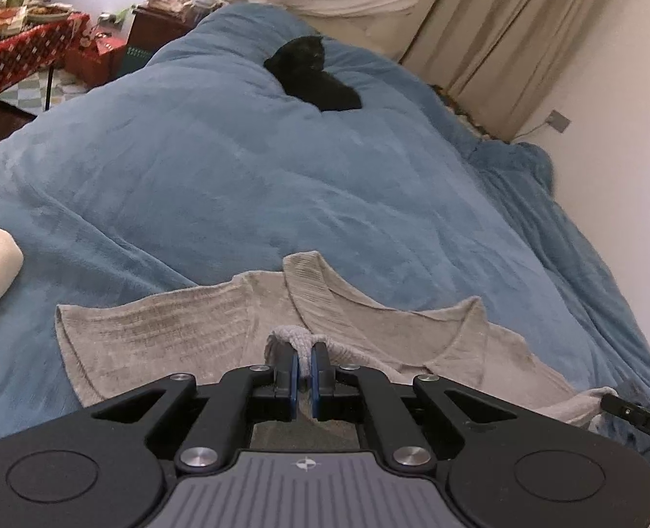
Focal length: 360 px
The real-world distance between the point at column 109, row 167 and the point at column 199, row 271 is approximately 188mm.
The real-world distance between the point at column 468, row 441 and the point at column 564, row 22 is approximately 2465mm.
The real-world distance between the point at column 576, row 117 and the point at column 299, row 60 is approximately 1584mm.
